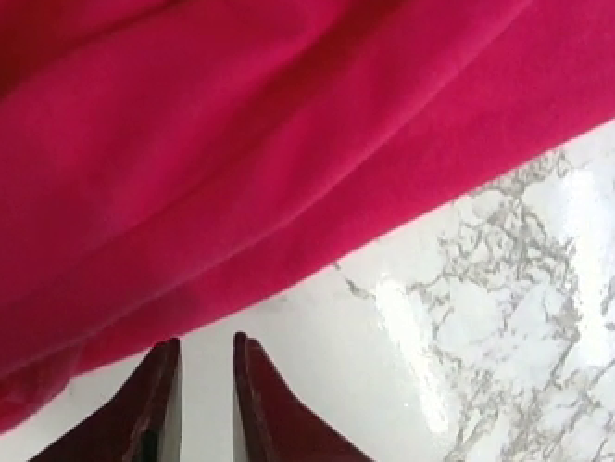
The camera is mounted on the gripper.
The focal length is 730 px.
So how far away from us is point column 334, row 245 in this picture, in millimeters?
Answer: About 164mm.
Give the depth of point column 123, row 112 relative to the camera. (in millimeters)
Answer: That's 126mm.
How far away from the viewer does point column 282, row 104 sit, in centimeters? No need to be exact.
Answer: Its depth is about 14cm.
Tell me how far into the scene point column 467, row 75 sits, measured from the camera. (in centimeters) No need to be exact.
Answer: Looks like 16cm.
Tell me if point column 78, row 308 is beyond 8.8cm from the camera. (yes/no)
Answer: yes
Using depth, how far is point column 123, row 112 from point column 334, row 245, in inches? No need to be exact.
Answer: It's about 2in.
